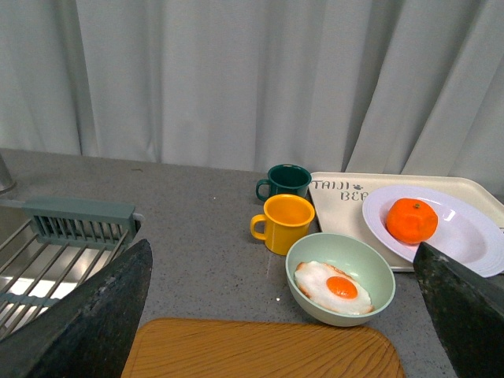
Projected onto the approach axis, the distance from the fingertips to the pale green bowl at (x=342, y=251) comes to 26 cm.
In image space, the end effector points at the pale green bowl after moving down.
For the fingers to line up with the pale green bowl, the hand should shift 12 cm to the right.
